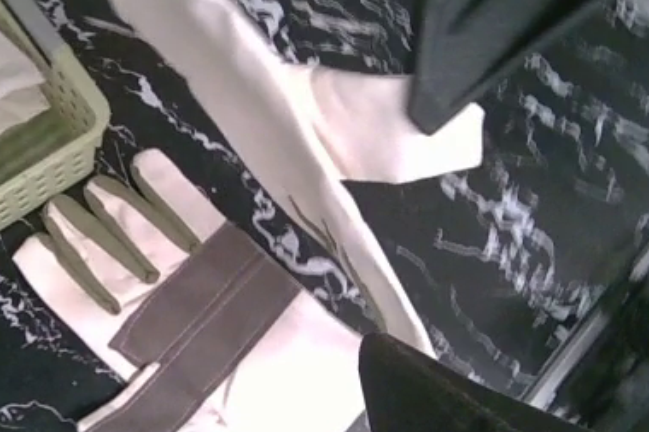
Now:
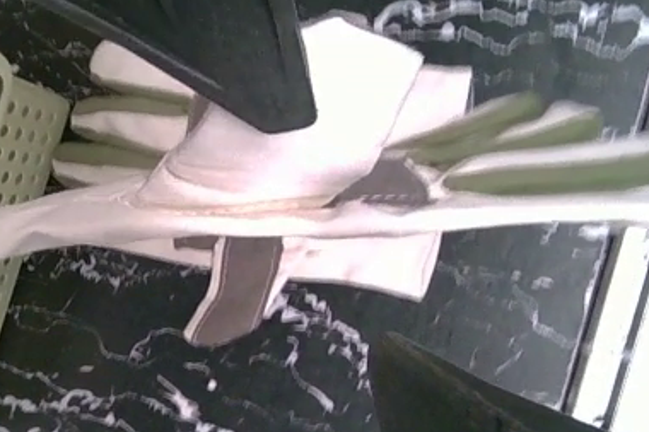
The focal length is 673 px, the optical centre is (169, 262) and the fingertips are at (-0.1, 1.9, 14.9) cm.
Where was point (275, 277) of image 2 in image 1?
[183, 425]
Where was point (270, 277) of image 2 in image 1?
[179, 422]
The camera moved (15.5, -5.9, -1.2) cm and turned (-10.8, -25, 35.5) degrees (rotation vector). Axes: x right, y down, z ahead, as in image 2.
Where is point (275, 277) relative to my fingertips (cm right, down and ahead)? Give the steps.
In image 1: (183, 425)
Lens distortion: small
With the camera's turn undone = (183, 425) rotated by (10.8, 25, -35.5) degrees = (544, 175)
Disparity in x = 544 − 275 = 269 px
Pixels from centre = 544 − 169 = 375 px
Depth = (focal length × move right − pixels from centre × move ahead) ÷ disparity = (673 × 15.5 − 375 × (-1.2)) ÷ 269 = (10431.5 − (-450)) ÷ 269 = 10881.5 ÷ 269 = 40.5 cm
Right of the camera = (x − centre x) × depth ÷ focal length = (275 − 169) × 40.5 ÷ 673 = 6.4 cm
Down from the camera = (y − centre y) × depth ÷ focal length = (277 − 262) × 40.5 ÷ 673 = 0.9 cm
From the fingertips = (right, down, depth) − fingertips = (6.4, 0.9, 40.5) − (-0.1, 1.9, 14.9) = (6.5, -1.0, 25.6) cm
If I closed now, would that point be between the fingertips? no
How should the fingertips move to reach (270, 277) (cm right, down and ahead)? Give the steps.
In image 1: (179, 422)
Lens distortion: small
With the camera's turn undone = (179, 422) rotated by (10.8, 25, -35.5) degrees = (538, 175)
Disparity in x = 538 − 270 = 268 px
Pixels from centre = 538 − 169 = 369 px
Depth = (focal length × move right − pixels from centre × move ahead) ÷ disparity = (673 × 15.5 − 369 × (-1.2)) ÷ 268 = (10431.5 − (-442.8)) ÷ 268 = 10874.3 ÷ 268 = 40.6 cm
Right of the camera = (x − centre x) × depth ÷ focal length = (270 − 169) × 40.6 ÷ 673 = 6.1 cm
Down from the camera = (y − centre y) × depth ÷ focal length = (277 − 262) × 40.6 ÷ 673 = 0.9 cm
From the fingertips = (right, down, depth) − fingertips = (6.1, 0.9, 40.6) − (-0.1, 1.9, 14.9) = (6.2, -1.0, 25.7) cm
If I closed now, would that point be between the fingertips? no
